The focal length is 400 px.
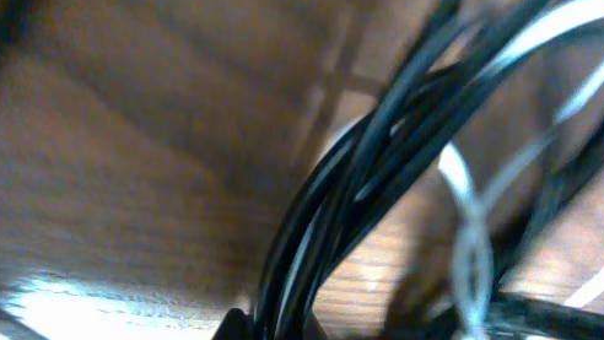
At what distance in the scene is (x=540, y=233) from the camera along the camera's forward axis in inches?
6.80

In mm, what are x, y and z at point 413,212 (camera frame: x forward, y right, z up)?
(123, 33, -13)

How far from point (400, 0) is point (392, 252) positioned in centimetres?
7.2

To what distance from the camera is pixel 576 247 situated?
0.197m

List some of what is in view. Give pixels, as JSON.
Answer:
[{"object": "white cable", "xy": [467, 219]}]

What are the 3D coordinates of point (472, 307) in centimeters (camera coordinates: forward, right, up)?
(15.3, 6.4, -5.2)

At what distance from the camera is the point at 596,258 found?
212 mm

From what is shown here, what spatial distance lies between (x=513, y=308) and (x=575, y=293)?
0.101 meters

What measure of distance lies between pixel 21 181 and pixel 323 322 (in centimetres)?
9.1

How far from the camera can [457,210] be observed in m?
0.135

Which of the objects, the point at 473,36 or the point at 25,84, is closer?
the point at 25,84

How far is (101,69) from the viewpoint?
66 mm

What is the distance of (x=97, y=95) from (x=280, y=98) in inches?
1.42

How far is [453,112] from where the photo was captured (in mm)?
112

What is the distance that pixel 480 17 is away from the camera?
107mm

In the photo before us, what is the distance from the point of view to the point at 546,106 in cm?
13.9

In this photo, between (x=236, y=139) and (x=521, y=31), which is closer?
(x=236, y=139)
